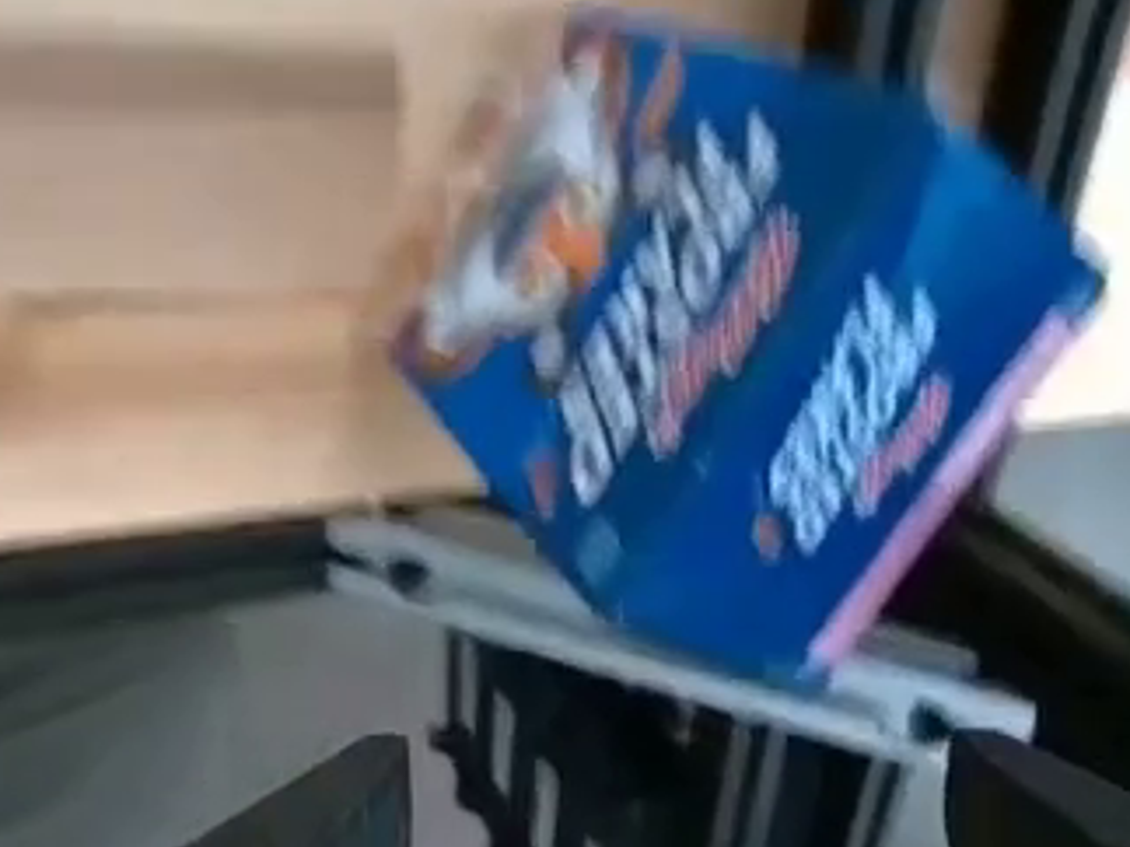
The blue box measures 75 millimetres across.
